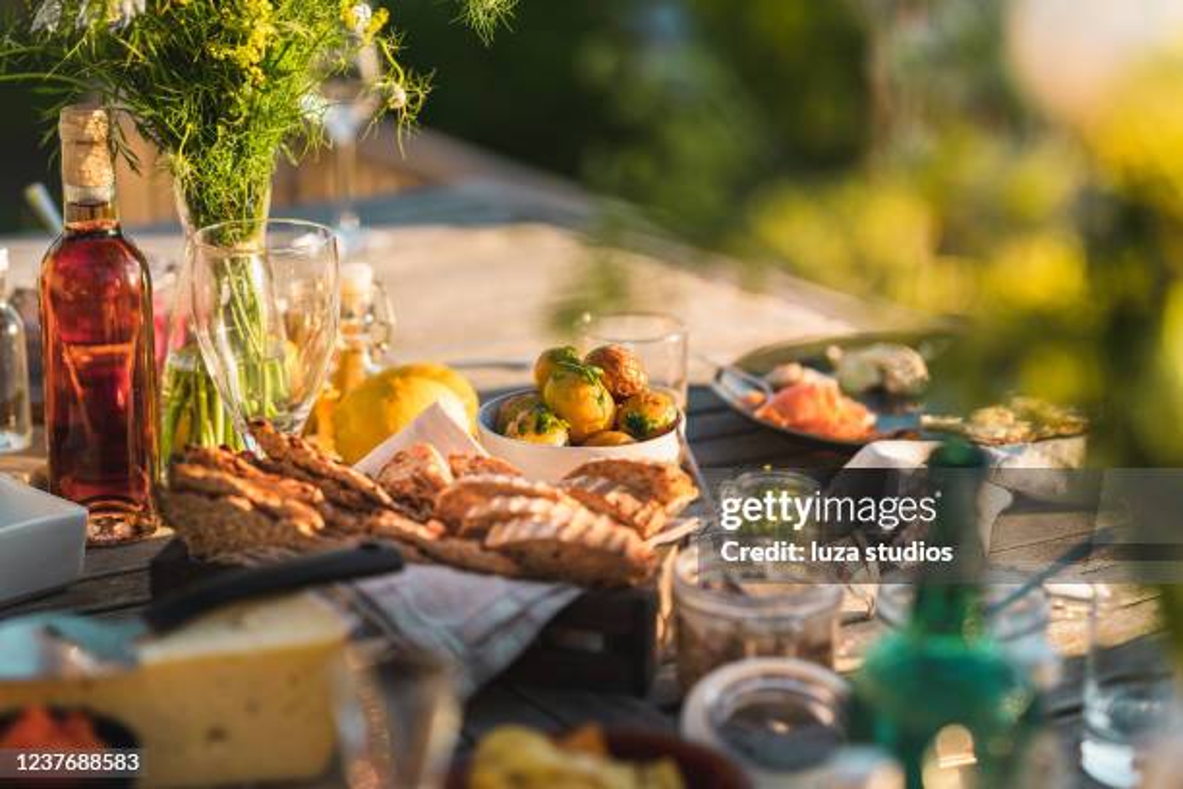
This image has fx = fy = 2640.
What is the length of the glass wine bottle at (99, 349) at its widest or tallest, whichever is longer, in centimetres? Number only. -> 30.6
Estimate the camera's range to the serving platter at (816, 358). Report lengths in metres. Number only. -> 2.260
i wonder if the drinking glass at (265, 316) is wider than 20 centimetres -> No.
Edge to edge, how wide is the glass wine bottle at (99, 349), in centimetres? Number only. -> 7.3
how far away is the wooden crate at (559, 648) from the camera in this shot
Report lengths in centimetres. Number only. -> 162.0
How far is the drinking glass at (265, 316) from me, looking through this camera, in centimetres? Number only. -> 186.0
